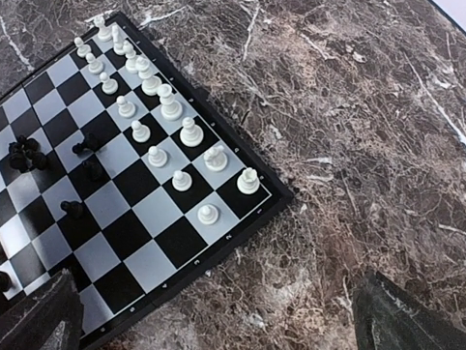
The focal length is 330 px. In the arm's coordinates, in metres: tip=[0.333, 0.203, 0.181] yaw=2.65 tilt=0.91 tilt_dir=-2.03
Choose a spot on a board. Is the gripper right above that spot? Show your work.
Board: pixel (140, 246)
Going straight down, the gripper lands at: (226, 285)
Error right in the image ≈ -0.068 m
Error up in the image ≈ 0.030 m
Image right, in the arm's axes = (cos(yaw), sin(yaw)) = (cos(2.65), sin(2.65)) = (-0.882, 0.472)
Image up, in the arm's axes = (-sin(yaw), cos(yaw)) = (-0.472, -0.882)
Move = error right * image right + error up * image up = -0.068 * (-0.882, 0.472) + 0.030 * (-0.472, -0.882) = (0.046, -0.059) m
New position = tip + move = (0.333, 0.203) + (0.046, -0.059) = (0.379, 0.144) m
Length of the move = sqrt(0.046^2 + (-0.059)^2) = 0.075 m
Lined up (within 0.02 m)? 0.075 >= 0.02, so no
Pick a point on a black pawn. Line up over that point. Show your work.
Black pawn: pixel (73, 208)
Going straight down, the gripper lands at: (226, 285)
Error right in the image ≈ -0.127 m
Error up in the image ≈ 0.057 m
Image right, in the arm's axes = (cos(yaw), sin(yaw)) = (cos(2.65), sin(2.65)) = (-0.882, 0.472)
Image up, in the arm's axes = (-sin(yaw), cos(yaw)) = (-0.472, -0.882)
Move = error right * image right + error up * image up = -0.127 * (-0.882, 0.472) + 0.057 * (-0.472, -0.882) = (0.085, -0.110) m
New position = tip + move = (0.333, 0.203) + (0.085, -0.110) = (0.418, 0.093) m
Length of the move = sqrt(0.085^2 + (-0.110)^2) = 0.139 m
Already lined up (within 0.02 m)? 0.139 >= 0.02, so no
